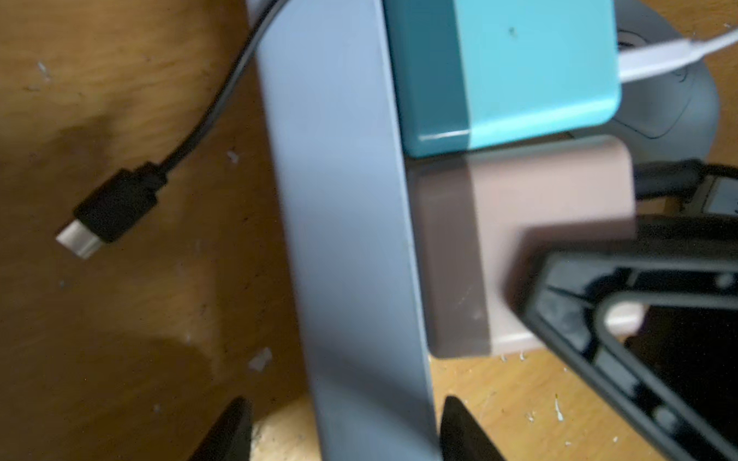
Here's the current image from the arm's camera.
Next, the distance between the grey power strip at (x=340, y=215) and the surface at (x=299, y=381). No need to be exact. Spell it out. seven centimetres
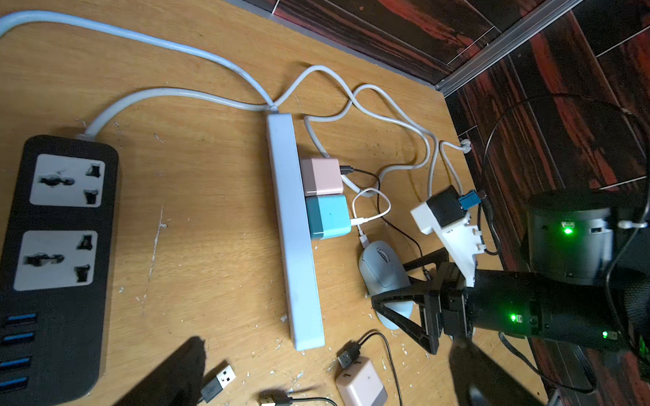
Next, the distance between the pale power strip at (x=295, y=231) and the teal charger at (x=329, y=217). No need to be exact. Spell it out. four centimetres
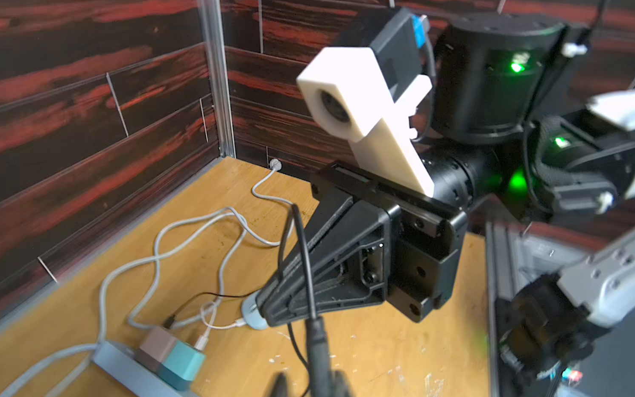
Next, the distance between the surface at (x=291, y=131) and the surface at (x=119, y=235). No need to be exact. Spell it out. forty-five centimetres
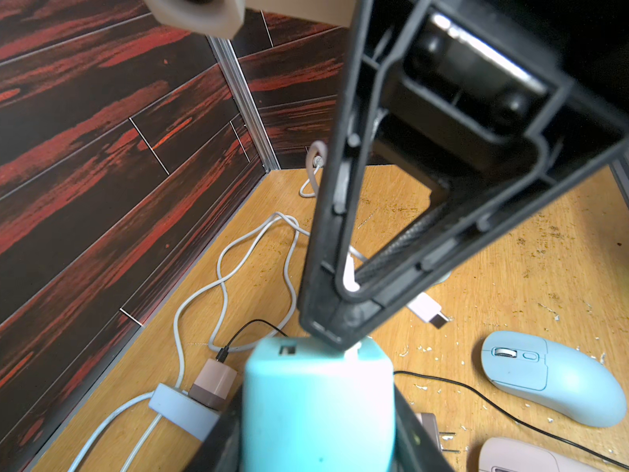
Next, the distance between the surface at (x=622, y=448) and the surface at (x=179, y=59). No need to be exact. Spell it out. seventy-nine centimetres
